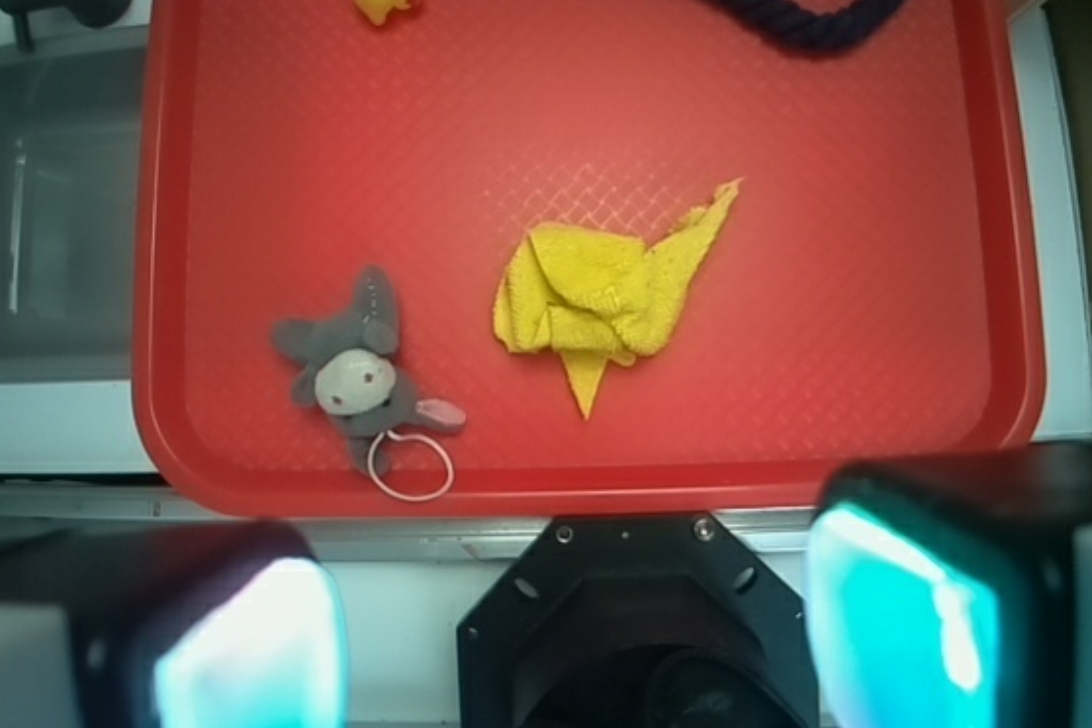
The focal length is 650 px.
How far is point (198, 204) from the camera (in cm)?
30.6
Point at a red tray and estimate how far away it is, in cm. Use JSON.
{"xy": [558, 87], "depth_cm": 31.4}
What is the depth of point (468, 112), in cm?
31.2
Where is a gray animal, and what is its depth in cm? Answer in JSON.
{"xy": [349, 378], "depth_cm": 27.5}
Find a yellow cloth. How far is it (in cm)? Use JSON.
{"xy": [593, 296], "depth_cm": 28.4}
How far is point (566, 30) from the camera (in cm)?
31.6
